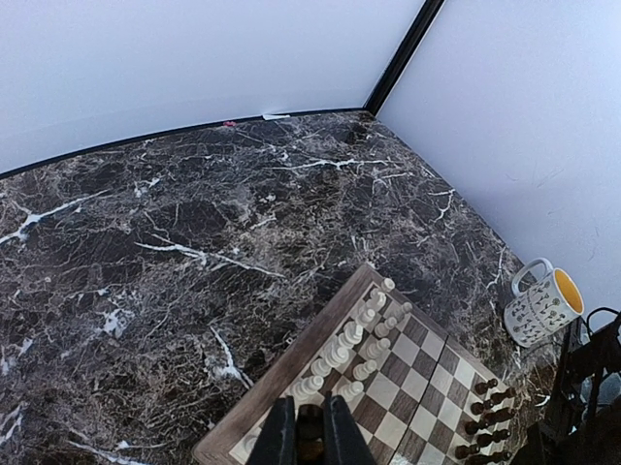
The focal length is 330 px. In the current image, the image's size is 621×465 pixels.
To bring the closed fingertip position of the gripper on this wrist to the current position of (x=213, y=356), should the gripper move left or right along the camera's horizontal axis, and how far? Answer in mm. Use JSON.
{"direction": "left", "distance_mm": 85}

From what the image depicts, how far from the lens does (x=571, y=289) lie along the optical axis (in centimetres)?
42.1

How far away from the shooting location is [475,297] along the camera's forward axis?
0.49 m

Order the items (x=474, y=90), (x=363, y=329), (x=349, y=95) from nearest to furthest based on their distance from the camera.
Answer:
(x=363, y=329) < (x=474, y=90) < (x=349, y=95)

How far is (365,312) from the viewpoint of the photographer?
340 millimetres

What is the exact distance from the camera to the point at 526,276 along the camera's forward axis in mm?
600

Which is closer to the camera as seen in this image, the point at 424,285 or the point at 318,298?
the point at 318,298

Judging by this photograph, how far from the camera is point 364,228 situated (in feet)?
1.60

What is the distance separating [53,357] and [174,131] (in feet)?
1.19

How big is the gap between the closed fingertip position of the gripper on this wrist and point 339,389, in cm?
21.4

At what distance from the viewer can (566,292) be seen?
42.6cm

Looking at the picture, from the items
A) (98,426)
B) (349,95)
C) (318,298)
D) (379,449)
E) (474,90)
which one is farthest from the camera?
(349,95)

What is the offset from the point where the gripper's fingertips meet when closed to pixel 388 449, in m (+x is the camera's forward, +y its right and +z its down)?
(0.166, 0.078, 0.146)

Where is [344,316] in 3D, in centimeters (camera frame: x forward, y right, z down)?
(34.2, 4.5, 8.6)

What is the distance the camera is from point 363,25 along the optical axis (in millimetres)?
590

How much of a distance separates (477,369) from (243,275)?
0.31m

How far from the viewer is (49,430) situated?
7.19 inches

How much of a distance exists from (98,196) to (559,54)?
0.86 metres

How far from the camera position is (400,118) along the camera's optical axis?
82.5 cm

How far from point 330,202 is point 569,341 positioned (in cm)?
58.1

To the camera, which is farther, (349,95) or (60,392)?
(349,95)

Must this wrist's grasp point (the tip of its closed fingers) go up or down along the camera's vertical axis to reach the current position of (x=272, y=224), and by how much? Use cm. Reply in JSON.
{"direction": "up", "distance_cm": 6.7}

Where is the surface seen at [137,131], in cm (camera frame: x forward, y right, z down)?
(45.1, -25.3, -15.7)

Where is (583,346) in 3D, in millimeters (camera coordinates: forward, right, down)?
(452, 537, 214)

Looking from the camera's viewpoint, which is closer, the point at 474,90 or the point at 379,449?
the point at 379,449

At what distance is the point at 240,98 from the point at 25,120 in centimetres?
35.7

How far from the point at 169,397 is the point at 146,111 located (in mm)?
393
